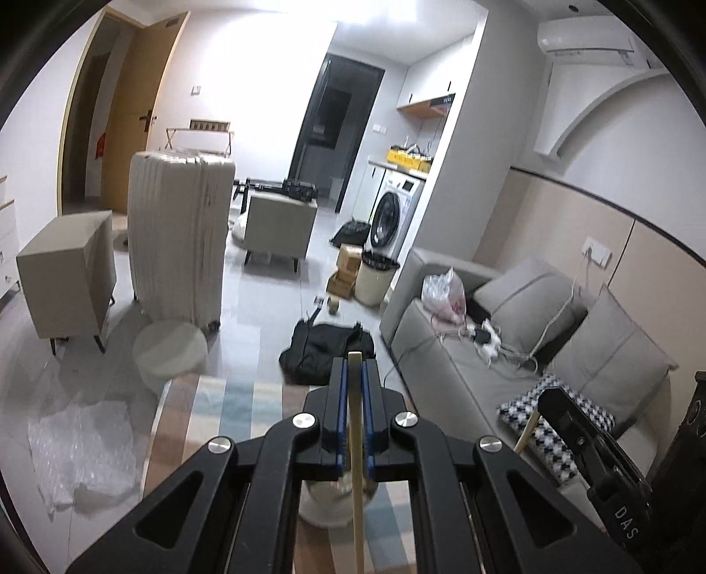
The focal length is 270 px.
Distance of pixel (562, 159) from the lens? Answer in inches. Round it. The depth is 42 in.
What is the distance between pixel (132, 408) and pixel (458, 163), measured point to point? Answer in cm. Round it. Roughly 199 cm in a straight line.
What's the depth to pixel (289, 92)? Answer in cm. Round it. Maybe 198 cm.
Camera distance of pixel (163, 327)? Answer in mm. The depth is 780 mm.
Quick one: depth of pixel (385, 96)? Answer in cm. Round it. Maybe 259 cm.
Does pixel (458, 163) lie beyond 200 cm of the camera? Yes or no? No.
